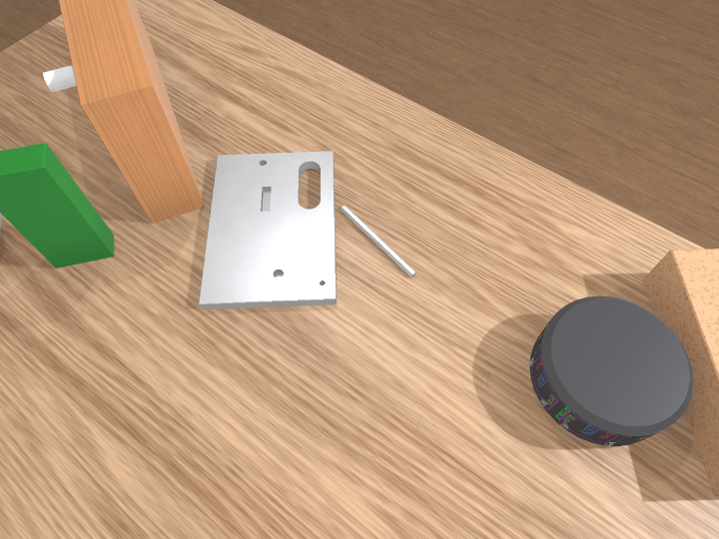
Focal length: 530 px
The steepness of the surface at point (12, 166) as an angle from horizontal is 1 degree.
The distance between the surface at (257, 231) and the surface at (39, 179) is 13.7 centimeters.
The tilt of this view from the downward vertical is 30 degrees.
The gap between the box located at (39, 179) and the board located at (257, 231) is 6.8 centimeters.
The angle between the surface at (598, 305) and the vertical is 90 degrees.
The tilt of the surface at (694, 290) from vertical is 90 degrees.
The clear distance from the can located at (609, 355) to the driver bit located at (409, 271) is 9.1 centimeters.
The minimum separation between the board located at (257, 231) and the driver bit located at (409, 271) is 0.4 centimeters.
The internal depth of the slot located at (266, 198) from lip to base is 0.5 centimeters.
